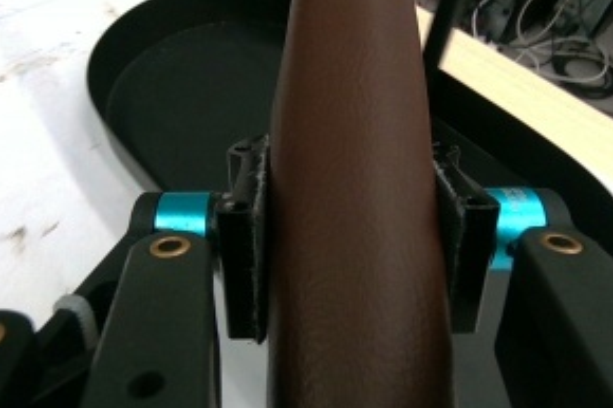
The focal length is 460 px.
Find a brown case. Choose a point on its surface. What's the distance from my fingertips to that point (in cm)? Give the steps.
Where the fingertips would meet: pixel (337, 225), depth ≈ 11.2 cm
Brown case: pixel (351, 208), depth ≈ 8.3 cm
Ahead = object depth − fingertip depth = 8.3 − 11.2 = -2.9 cm
Right of the fingertips ≈ 0.0 cm
Down from the fingertips ≈ -0.5 cm
Straight-line distance = √(ahead² + right² + down²) = √((-2.9)² + 0.0² + (-0.5)²) = 2.9 cm
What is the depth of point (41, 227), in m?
0.210
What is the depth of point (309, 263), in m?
0.081
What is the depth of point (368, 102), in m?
0.093
